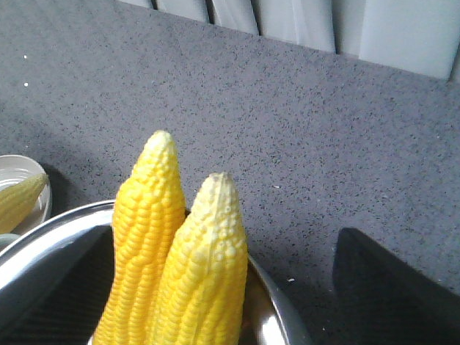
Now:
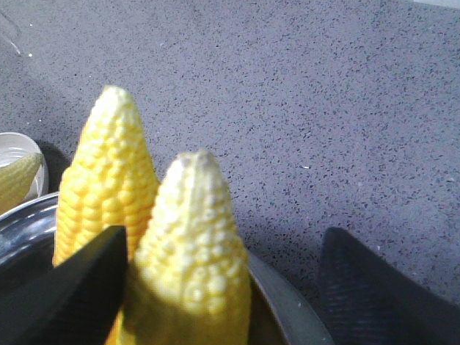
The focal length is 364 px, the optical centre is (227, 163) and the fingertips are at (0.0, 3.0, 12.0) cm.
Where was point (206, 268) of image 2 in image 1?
[225, 241]
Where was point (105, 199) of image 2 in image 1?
[153, 203]
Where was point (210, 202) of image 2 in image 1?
[228, 202]
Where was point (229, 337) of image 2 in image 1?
[235, 286]
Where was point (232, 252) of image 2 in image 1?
[239, 233]
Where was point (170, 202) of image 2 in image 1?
[205, 202]
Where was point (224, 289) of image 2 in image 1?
[234, 254]
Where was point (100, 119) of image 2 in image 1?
[153, 151]
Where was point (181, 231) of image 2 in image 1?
[211, 219]
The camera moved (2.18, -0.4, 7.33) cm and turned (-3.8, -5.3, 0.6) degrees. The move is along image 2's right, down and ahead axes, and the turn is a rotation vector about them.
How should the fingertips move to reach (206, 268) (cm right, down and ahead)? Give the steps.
In image 1: (225, 241)
Lens distortion: small
Corrected for the turn = (225, 241) rotated by (3.8, 5.3, -0.6) degrees = (259, 216)
Parallax in x = 259 − 206 = 53 px
Pixels from centre = 259 − 227 = 32 px
Depth = (focal length × move right − pixels from centre × move ahead) ÷ parallax = (364 × 2.18 − 32 × 7.33) ÷ 53 = (793.52 − 234.56) ÷ 53 = 558.96 ÷ 53 = 10.5 cm
Right of the camera = (x − centre x) × depth ÷ focal length = (206 − 227) × 10.5 ÷ 364 = -0.6 cm
Down from the camera = (y − centre y) × depth ÷ focal length = (268 − 163) × 10.5 ÷ 364 = 3.0 cm
Offset = (right, down, depth) − fingertips = (-0.6, 3.0, 10.5) − (0.0, 3.0, 12.0) = (-0.6, 0.0, -1.5) cm
Is that point where the fingertips would close? yes
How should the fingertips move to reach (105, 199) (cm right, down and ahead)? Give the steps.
In image 1: (153, 203)
Lens distortion: small
Corrected for the turn = (153, 203) rotated by (3.8, 5.3, -0.6) degrees = (188, 179)
Parallax in x = 188 − 105 = 83 px
Pixels from centre = 188 − 227 = -39 px
Depth = (focal length × move right − pixels from centre × move ahead) ÷ parallax = (364 × 2.18 − (-39) × 7.33) ÷ 83 = (793.52 − (-285.87)) ÷ 83 = 1079.39 ÷ 83 = 13.0 cm
Right of the camera = (x − centre x) × depth ÷ focal length = (105 − 227) × 13.0 ÷ 364 = -4.4 cm
Down from the camera = (y − centre y) × depth ÷ focal length = (199 − 163) × 13.0 ÷ 364 = 1.3 cm
Offset = (right, down, depth) − fingertips = (-4.4, 1.3, 13.0) − (0.0, 3.0, 12.0) = (-4.4, -1.7, 1.0) cm
Is that point where the fingertips would close? no
